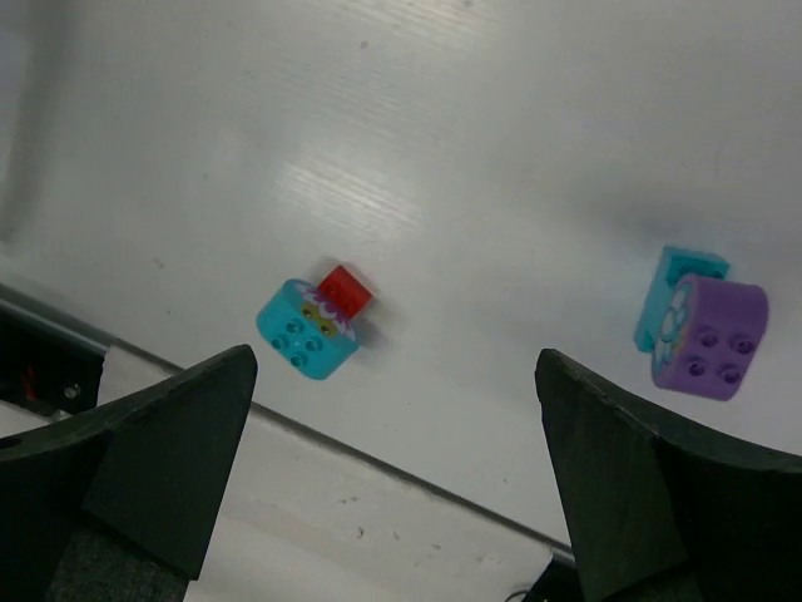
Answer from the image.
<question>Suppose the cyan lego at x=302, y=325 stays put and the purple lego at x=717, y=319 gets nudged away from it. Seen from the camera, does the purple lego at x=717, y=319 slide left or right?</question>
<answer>Right</answer>
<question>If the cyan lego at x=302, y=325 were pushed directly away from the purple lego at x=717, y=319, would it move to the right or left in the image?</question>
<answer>Left</answer>
